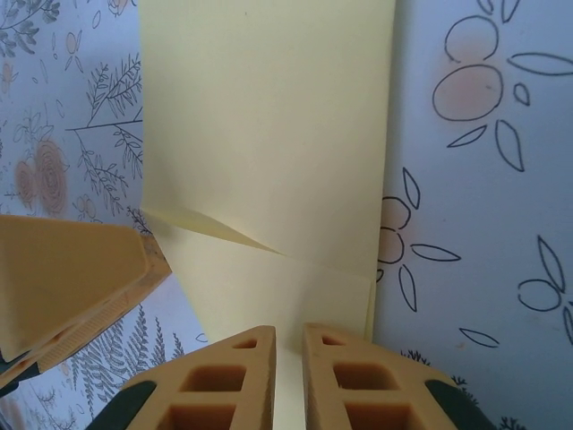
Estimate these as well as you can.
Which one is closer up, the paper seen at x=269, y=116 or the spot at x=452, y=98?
spot at x=452, y=98
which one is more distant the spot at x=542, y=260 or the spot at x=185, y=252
spot at x=185, y=252
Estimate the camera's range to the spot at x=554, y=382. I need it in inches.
2.7
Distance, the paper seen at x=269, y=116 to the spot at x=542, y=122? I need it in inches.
2.5
